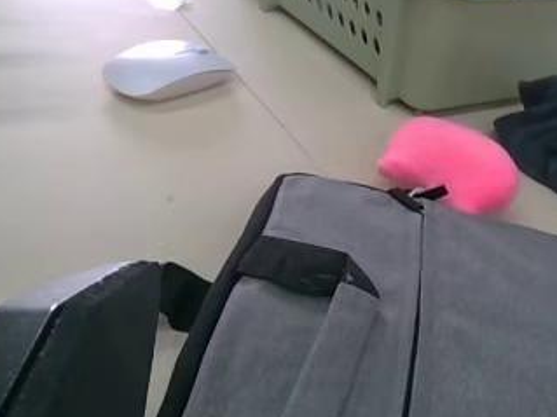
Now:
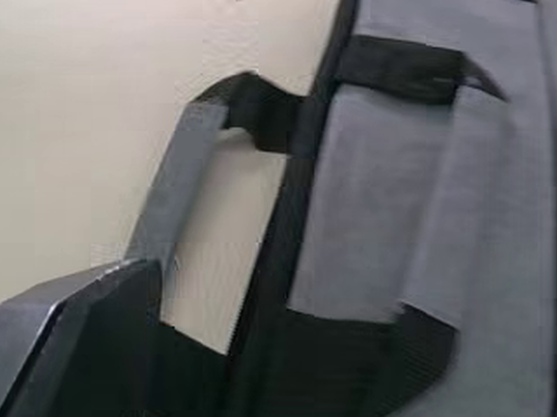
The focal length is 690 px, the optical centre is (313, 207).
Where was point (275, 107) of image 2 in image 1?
[192, 293]
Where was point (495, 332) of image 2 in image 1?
out of view
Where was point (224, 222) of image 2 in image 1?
hidden
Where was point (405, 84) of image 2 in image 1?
[296, 279]
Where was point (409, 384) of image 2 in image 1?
out of view
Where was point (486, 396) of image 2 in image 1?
out of view
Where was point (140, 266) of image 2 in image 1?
on the gripper
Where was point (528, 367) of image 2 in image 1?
out of view
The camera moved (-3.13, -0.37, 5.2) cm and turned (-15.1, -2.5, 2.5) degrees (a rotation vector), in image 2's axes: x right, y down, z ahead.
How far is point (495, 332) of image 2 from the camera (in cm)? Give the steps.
In image 1: out of view, so can't triangulate
Depth ≈ 20.7 cm
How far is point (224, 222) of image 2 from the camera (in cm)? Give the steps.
In image 1: hidden, so can't triangulate
Depth ≈ 26.9 cm
